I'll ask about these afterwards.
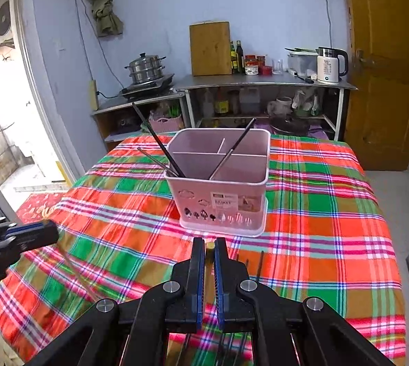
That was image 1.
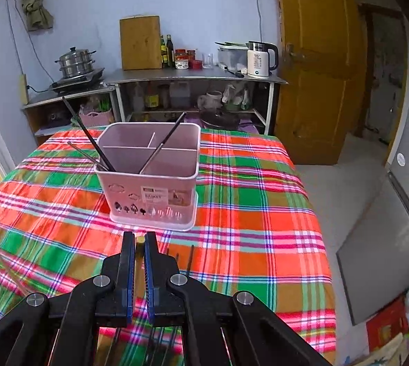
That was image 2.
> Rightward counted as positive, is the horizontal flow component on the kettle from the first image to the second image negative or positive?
negative
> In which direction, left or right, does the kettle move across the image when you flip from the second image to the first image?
right
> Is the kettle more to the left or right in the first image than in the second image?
right
